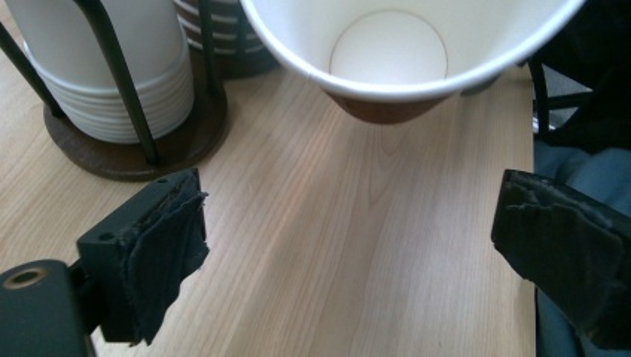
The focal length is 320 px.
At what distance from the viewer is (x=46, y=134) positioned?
0.197 metres

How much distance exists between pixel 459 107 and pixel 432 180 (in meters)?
0.089

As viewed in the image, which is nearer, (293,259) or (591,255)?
(591,255)

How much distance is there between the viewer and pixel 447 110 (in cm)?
28.4

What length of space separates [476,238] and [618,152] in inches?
6.31

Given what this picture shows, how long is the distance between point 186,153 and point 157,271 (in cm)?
13.9

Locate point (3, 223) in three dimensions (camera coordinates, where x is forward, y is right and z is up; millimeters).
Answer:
(169, -165, -24)

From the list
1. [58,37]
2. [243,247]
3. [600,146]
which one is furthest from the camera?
[600,146]

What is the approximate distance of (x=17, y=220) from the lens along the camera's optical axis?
0.172 metres

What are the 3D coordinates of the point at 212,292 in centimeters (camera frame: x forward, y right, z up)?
(17.6, -5.7, -6.2)

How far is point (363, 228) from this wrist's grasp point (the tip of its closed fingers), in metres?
0.109

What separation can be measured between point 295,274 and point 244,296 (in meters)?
0.031

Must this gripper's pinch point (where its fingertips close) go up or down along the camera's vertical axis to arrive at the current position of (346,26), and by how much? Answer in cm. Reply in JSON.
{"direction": "up", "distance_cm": 8.4}

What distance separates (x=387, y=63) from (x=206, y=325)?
168mm

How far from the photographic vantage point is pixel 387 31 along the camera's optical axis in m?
0.172

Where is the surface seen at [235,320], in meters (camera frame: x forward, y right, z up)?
(0.172, -0.043, -0.076)

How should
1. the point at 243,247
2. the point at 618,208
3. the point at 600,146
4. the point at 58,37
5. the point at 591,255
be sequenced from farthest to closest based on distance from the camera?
1. the point at 600,146
2. the point at 618,208
3. the point at 243,247
4. the point at 58,37
5. the point at 591,255

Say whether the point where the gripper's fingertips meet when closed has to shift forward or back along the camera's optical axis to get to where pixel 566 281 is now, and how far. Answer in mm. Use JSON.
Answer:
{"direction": "back", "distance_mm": 50}

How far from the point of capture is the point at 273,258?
19.2 centimetres

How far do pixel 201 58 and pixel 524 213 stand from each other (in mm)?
230

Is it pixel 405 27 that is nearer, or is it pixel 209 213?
pixel 405 27

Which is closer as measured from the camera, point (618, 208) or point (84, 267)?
point (84, 267)

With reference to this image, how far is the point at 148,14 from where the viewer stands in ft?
0.469

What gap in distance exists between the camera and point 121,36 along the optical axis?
0.455 ft

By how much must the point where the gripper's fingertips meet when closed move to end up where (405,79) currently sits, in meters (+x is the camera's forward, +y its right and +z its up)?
(0.058, 0.037, 0.054)

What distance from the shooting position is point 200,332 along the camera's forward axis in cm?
16.6

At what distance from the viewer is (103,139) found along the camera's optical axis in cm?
18.7
